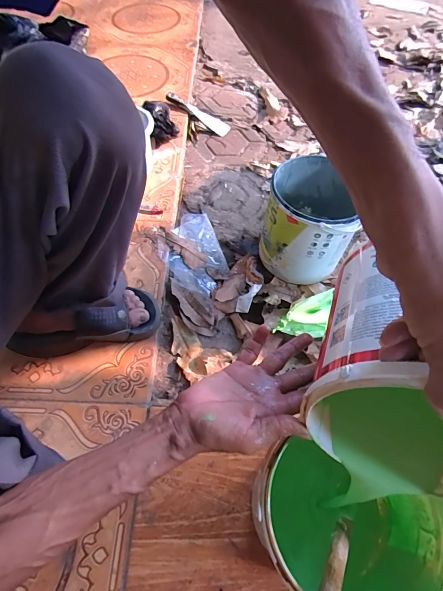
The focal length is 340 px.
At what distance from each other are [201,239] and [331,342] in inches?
20.42

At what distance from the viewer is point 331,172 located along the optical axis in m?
0.669

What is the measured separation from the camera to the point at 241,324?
2.143ft

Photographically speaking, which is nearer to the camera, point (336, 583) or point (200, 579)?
point (336, 583)

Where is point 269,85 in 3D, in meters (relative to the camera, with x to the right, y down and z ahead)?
(0.153, -0.670, 1.082)

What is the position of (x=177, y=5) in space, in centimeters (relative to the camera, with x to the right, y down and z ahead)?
(-18.0, -118.7, 138.6)

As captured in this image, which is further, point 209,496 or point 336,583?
point 209,496

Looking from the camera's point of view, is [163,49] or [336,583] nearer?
[336,583]

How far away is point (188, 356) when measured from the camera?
0.620 meters

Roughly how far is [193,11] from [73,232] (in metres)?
1.473

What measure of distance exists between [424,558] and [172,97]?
1129mm

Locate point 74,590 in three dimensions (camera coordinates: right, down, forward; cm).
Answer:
(-19.1, 38.2, 43.9)

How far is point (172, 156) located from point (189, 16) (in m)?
0.837

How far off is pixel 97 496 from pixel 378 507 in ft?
1.264

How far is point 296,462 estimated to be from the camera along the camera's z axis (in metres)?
0.520

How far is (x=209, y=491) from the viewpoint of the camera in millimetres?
501

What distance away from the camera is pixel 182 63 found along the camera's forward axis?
1136 millimetres

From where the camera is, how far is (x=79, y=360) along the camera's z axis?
59.5cm

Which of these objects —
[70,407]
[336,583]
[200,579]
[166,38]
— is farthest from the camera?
[166,38]

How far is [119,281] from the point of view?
1.724 feet

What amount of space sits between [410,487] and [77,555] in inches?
17.02

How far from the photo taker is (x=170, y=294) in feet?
2.244

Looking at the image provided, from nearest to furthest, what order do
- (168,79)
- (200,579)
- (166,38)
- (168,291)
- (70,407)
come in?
(200,579), (70,407), (168,291), (168,79), (166,38)
